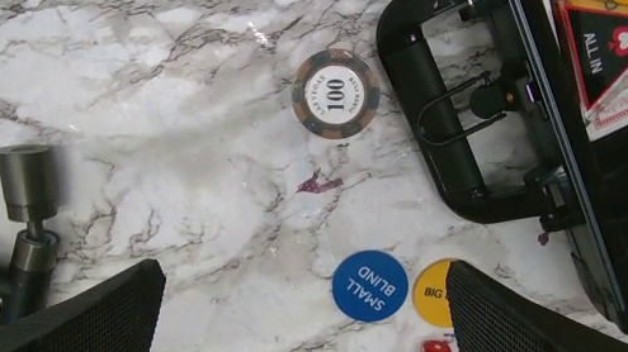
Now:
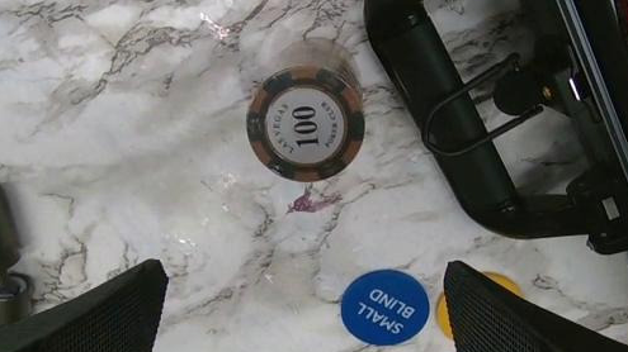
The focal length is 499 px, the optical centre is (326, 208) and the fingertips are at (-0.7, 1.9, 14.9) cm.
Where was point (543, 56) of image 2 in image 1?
[507, 74]
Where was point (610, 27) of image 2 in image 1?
[555, 52]
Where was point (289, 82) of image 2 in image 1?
[327, 60]
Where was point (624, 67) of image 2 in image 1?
[565, 81]
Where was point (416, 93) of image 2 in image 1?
[412, 94]
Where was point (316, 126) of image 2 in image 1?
[343, 96]
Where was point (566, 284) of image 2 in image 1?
[521, 275]
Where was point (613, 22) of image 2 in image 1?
[557, 51]
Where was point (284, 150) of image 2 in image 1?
[317, 111]
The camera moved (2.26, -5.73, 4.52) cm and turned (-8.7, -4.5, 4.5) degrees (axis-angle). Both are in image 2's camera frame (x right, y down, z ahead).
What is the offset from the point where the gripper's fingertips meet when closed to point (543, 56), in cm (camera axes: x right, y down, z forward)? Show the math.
Same point in image 1: (507, 74)
Lens distortion: small
Corrected for the turn = (507, 74) rotated by (8.7, 4.5, -4.5) degrees = (550, -35)
Parallax in y = -35 - 56 = -91 px
Pixels from centre = -35 - 208 = -243 px
Depth = (focal length * move down - pixels from centre * move ahead) / parallax = (499 * (-5.73) - (-243) * 4.52) / (-91) = (-2859.27 - (-1098.36)) / (-91) = -1760.91 / (-91) = 19.4 cm
Right of the camera: about 8.5 cm
Down from the camera: about -6.0 cm
From the fingertips = (right, down, depth) - fingertips = (8.5, -6.0, 19.4) - (-0.7, 1.9, 14.9) = (9.2, -7.9, 4.5) cm
Between the fingers? no
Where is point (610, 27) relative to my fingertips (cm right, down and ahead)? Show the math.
Same point in image 1: (555, 52)
Lens distortion: small
Corrected for the turn = (555, 52) rotated by (8.7, 4.5, -4.5) degrees = (604, -66)
Parallax in y = -66 - 27 = -93 px
Pixels from centre = -66 - 208 = -274 px
Depth = (focal length * move down - pixels from centre * move ahead) / parallax = (499 * (-5.73) - (-274) * 4.52) / (-93) = (-2859.27 - (-1238.48)) / (-93) = -1620.79 / (-93) = 17.4 cm
Right of the camera: about 10.1 cm
Down from the camera: about -6.4 cm
From the fingertips = (right, down, depth) - fingertips = (10.1, -6.4, 17.4) - (-0.7, 1.9, 14.9) = (10.8, -8.3, 2.5) cm
Between the fingers? no
